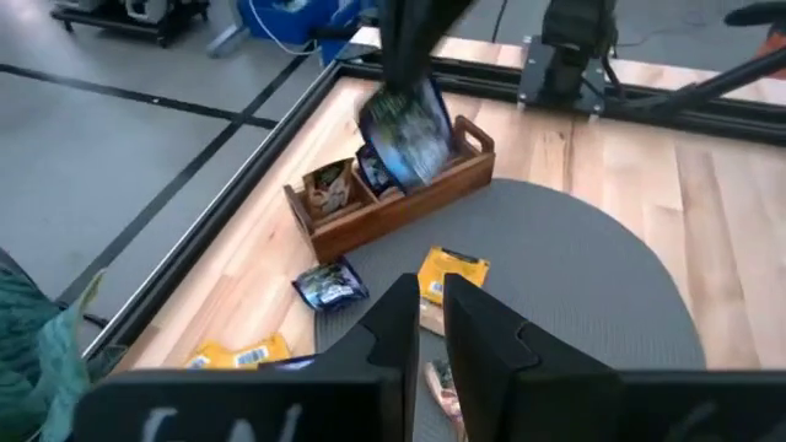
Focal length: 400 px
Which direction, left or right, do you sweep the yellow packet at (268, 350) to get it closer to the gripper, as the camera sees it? right
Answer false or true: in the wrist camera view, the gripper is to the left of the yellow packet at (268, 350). false
